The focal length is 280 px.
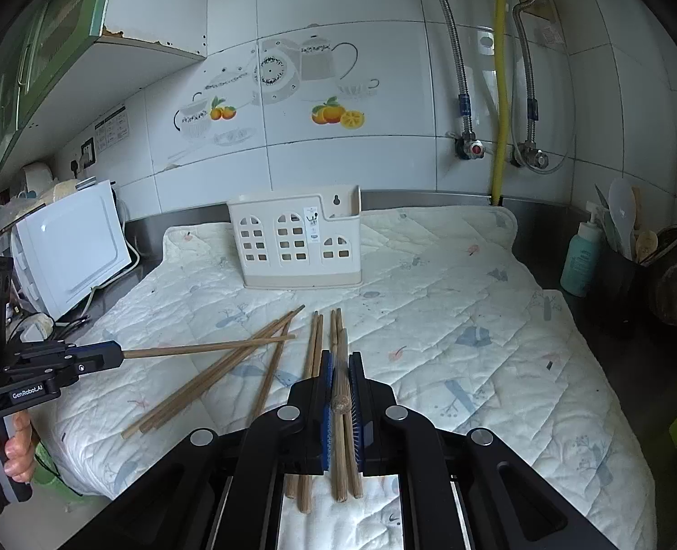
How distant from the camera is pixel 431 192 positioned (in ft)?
1.64

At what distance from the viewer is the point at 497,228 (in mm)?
474

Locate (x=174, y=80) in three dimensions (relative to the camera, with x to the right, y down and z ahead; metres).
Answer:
(-0.380, -0.464, 0.450)

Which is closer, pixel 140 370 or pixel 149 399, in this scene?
pixel 149 399

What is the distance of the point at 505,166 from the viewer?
0.45 meters

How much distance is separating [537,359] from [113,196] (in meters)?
0.93

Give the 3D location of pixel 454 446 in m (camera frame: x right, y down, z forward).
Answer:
(0.034, 0.050, 0.065)

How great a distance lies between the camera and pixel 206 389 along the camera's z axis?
0.812 feet

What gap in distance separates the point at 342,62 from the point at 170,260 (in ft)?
1.90

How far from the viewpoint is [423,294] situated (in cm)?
38.1

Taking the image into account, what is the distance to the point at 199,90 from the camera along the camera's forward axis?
1.517 feet

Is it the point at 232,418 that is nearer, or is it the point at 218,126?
the point at 232,418

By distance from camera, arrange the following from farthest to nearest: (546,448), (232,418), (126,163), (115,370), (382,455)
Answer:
(126,163) > (115,370) > (232,418) > (546,448) > (382,455)

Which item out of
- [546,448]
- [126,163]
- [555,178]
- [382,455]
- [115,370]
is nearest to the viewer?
[382,455]

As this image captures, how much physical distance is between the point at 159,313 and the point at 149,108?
0.52 meters

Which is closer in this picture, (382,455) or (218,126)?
(382,455)

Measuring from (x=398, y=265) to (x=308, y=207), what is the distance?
191 mm

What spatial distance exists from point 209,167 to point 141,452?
566mm

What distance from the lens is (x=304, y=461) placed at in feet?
0.20

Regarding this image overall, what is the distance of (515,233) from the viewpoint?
474 mm

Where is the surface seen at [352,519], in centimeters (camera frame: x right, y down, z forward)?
(1.0, 16.2, 13.1)

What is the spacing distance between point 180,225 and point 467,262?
25.51 inches

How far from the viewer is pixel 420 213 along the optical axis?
494 mm
